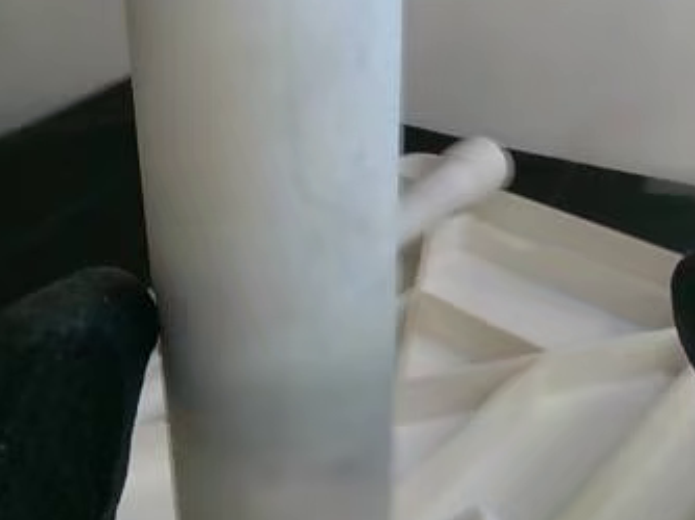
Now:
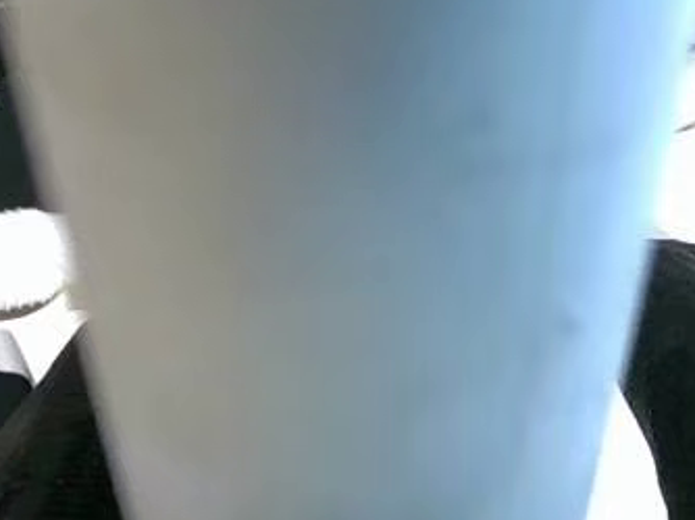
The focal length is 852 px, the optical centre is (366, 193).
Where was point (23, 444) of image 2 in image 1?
on the gripper
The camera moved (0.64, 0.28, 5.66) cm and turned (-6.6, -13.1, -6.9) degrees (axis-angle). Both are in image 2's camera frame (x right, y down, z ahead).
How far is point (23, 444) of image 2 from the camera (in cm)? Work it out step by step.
Match in image 1: it moves with the camera, so can't triangulate
Depth by eye ≈ 6.5 cm
